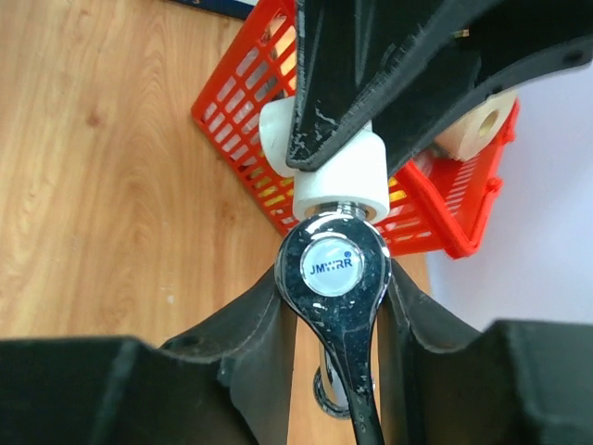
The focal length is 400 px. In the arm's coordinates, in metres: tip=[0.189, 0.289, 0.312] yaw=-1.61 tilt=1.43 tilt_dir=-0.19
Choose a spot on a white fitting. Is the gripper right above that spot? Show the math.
White fitting: pixel (351, 178)
Going straight down, the gripper lands at: (74, 356)
Error right in the image ≈ -0.007 m (as if seen from straight overhead; perspective puts the point's pixel right of the landing spot)
Error up in the image ≈ 0.026 m
Image right, in the arm's axes = (cos(yaw), sin(yaw)) = (cos(-1.61), sin(-1.61)) = (-0.039, -0.999)
Image up, in the arm's axes = (-sin(yaw), cos(yaw)) = (0.999, -0.039)
Move = error right × image right + error up × image up = -0.007 × (-0.039, -0.999) + 0.026 × (0.999, -0.039) = (0.026, 0.006) m
New position = tip + move = (0.189, 0.289) + (0.026, 0.006) = (0.215, 0.295) m
Distance to move = √(0.026² + 0.006²) = 0.027 m
Lined up (within 0.02 m)? 0.027 ≥ 0.02, so no
